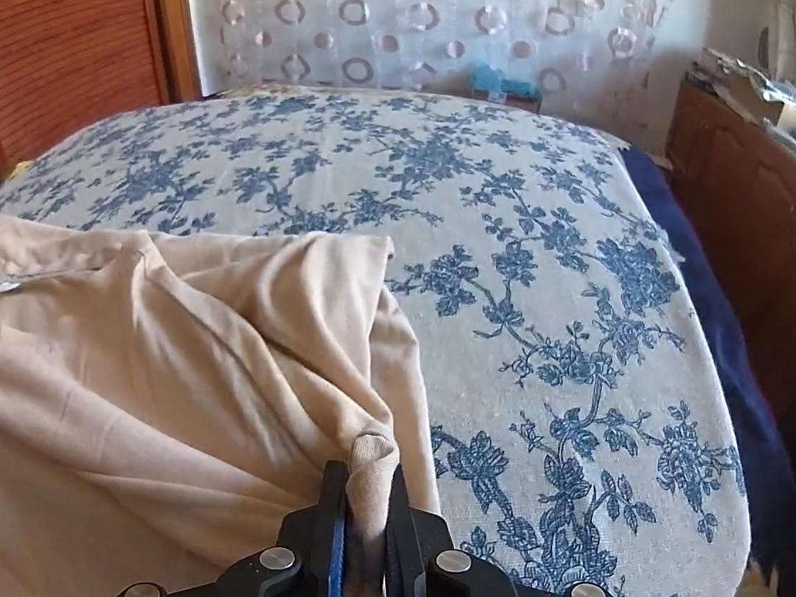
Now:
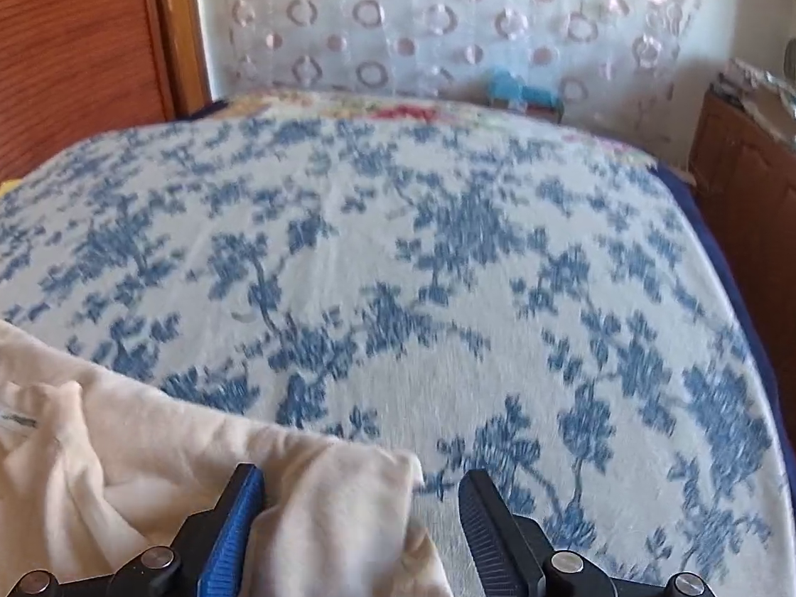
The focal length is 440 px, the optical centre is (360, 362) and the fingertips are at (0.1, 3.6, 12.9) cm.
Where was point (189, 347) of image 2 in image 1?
[224, 228]
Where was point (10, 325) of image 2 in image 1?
[70, 229]
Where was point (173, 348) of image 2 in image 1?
[212, 230]
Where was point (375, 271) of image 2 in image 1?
[360, 183]
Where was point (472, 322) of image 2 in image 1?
[430, 208]
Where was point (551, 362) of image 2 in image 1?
[488, 229]
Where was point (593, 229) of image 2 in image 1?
[531, 161]
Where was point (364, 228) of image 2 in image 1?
[351, 160]
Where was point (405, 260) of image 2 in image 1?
[382, 177]
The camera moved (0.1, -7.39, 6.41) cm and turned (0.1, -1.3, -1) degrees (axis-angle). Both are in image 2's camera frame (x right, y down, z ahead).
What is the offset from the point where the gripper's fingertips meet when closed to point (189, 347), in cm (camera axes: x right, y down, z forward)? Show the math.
In image 1: (224, 228)
Lens distortion: too large to triangulate
Estimated depth ≈ 18.3 cm
Right of the camera ≈ -7.5 cm
Down from the camera ≈ -0.7 cm
Offset = (right, down, depth) - fingertips = (-7.5, -0.7, 18.3) - (0.1, 3.6, 12.9) = (-7.6, -4.3, 5.4) cm
If I closed now, would that point be between the fingertips? no
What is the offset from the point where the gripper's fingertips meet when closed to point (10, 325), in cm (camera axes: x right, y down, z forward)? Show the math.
In image 1: (70, 229)
Lens distortion: too large to triangulate
Estimated depth ≈ 18.8 cm
Right of the camera ≈ -19.7 cm
Down from the camera ≈ -2.1 cm
Offset = (right, down, depth) - fingertips = (-19.7, -2.1, 18.8) - (0.1, 3.6, 12.9) = (-19.8, -5.7, 5.9) cm
If I closed now, would that point be between the fingertips? no
